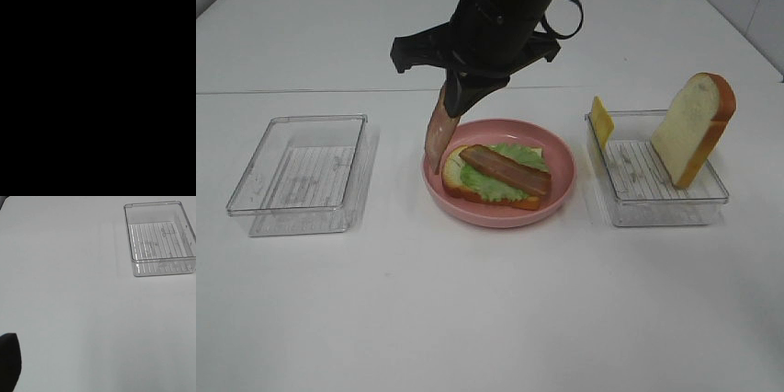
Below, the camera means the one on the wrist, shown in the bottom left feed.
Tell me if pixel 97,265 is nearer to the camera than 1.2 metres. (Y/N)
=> Y
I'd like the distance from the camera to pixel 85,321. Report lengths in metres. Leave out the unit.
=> 0.418
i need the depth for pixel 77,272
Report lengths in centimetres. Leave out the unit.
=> 49.1
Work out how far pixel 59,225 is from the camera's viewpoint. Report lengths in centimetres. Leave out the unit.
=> 59.2
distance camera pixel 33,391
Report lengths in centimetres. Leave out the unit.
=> 35.4
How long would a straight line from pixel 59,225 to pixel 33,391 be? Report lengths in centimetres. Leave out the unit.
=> 38.4
